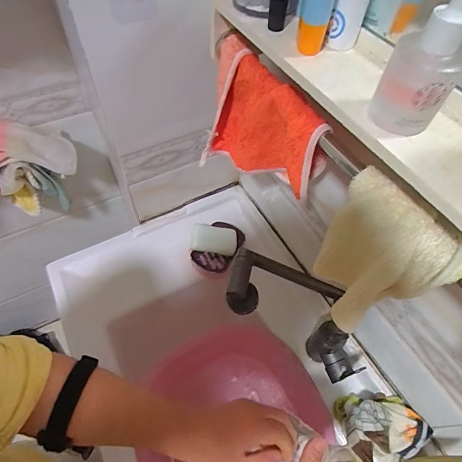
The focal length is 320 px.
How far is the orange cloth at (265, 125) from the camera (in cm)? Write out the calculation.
Edges: (229, 35), (204, 165)
Actual size ~ 18.7 cm
Size in pixels = sqrt((229 - 204)**2 + (165 - 35)**2) = 132 px
Distance = focal length * actual size / size in pixels = 320 * 18.7 / 132 = 45.3 cm
